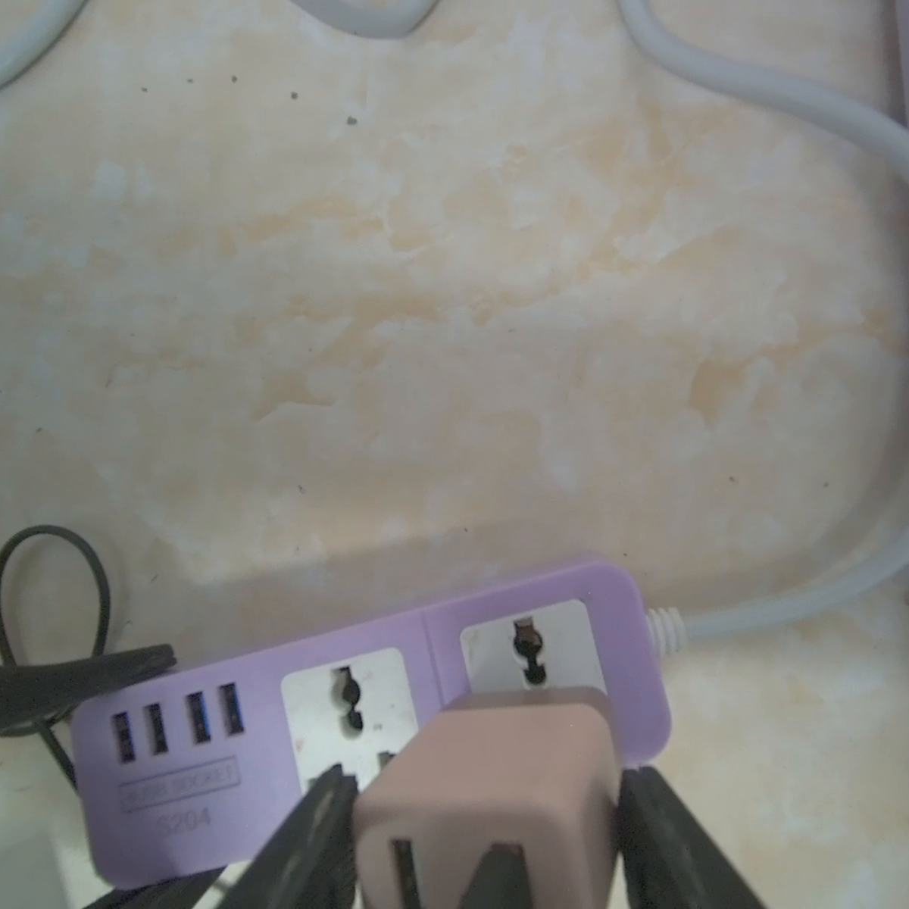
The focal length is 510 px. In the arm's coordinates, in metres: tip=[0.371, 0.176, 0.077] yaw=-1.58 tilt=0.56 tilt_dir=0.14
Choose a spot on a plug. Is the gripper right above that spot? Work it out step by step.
Plug: at (501, 748)
Spot straight below the gripper: (492, 758)
Offset right in the image ≈ 0.002 m
Offset up in the image ≈ 0.005 m
Image right, in the arm's axes = (cos(yaw), sin(yaw)) = (cos(-1.58), sin(-1.58)) = (-0.009, -1.000)
Image up, in the arm's axes = (-sin(yaw), cos(yaw)) = (1.000, -0.009)
Move = offset right * image right + offset up * image up = 0.002 * (-0.009, -1.000) + 0.005 * (1.000, -0.009) = (0.005, -0.002) m
New position = tip + move = (0.371, 0.176) + (0.005, -0.002) = (0.376, 0.174) m
Length of the move = sqrt(0.005^2 + (-0.002)^2) = 0.005 m
Lined up (within 0.02 m)? 0.005 < 0.02, so yes
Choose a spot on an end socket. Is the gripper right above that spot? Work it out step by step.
End socket: at (529, 645)
Spot straight below the gripper: (492, 758)
Offset right in the image ≈ 0.006 m
Offset up in the image ≈ 0.013 m
Image right, in the arm's axes = (cos(yaw), sin(yaw)) = (cos(-1.58), sin(-1.58)) = (-0.009, -1.000)
Image up, in the arm's axes = (-sin(yaw), cos(yaw)) = (1.000, -0.009)
Move = offset right * image right + offset up * image up = 0.006 * (-0.009, -1.000) + 0.013 * (1.000, -0.009) = (0.013, -0.006) m
New position = tip + move = (0.371, 0.176) + (0.013, -0.006) = (0.384, 0.170) m
Length of the move = sqrt(0.013^2 + (-0.006)^2) = 0.014 m
Lined up (within 0.02 m)? 0.014 < 0.02, so yes
